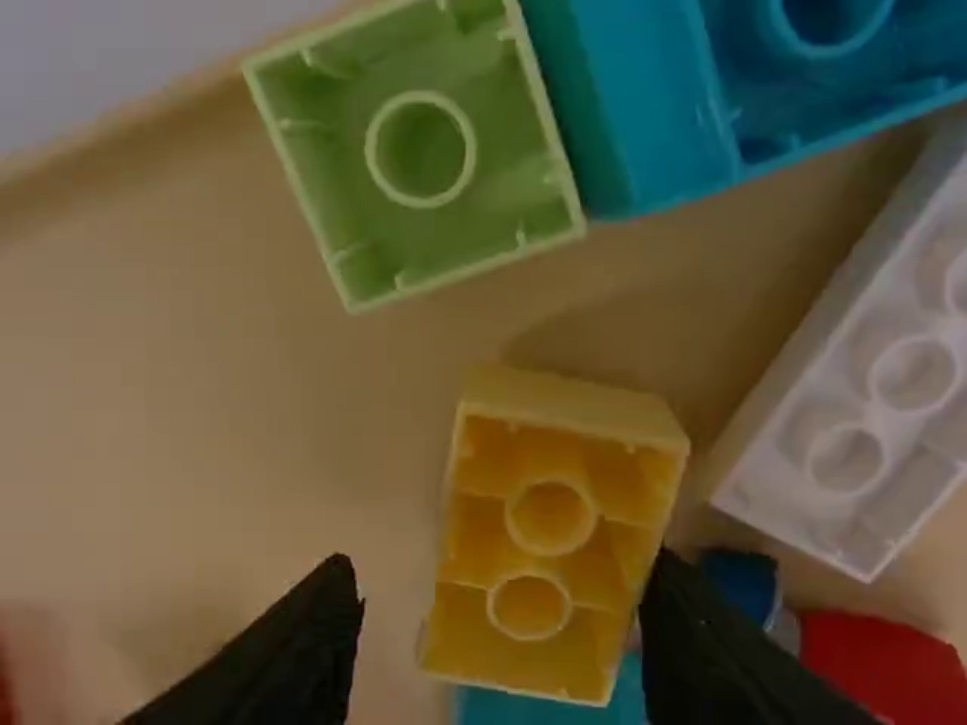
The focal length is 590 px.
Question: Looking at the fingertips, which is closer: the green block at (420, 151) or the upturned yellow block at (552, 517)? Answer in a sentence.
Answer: In the comparison of the green block at (420, 151) and the upturned yellow block at (552, 517), the gripper's nearest is the upturned yellow block.

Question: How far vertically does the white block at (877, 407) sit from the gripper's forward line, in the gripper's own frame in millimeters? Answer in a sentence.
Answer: In the wrist camera image, the vertical offset of the white block at (877, 407) from the gripper's pointing line is 28 millimeters up.

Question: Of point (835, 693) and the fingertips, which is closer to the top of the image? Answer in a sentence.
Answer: The fingertips are nearer the top of the image than point (835, 693).

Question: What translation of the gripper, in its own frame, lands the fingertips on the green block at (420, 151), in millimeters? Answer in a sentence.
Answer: It's 10 millimeters to the left, 64 millimeters up and 12 millimeters forward in the gripper's frame.

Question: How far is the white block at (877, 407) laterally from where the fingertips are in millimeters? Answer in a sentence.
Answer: Taken left-right from the claw, the white block at (877, 407) is located 57 millimeters to the right.

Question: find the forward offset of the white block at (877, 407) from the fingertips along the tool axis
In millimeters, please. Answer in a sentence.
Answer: Along the gripper's pointing direction, the white block at (877, 407) lies ahead of the fingertips by 7 millimeters.

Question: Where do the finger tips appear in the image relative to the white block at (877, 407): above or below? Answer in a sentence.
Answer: The finger tips appear below the white block at (877, 407) in the image.

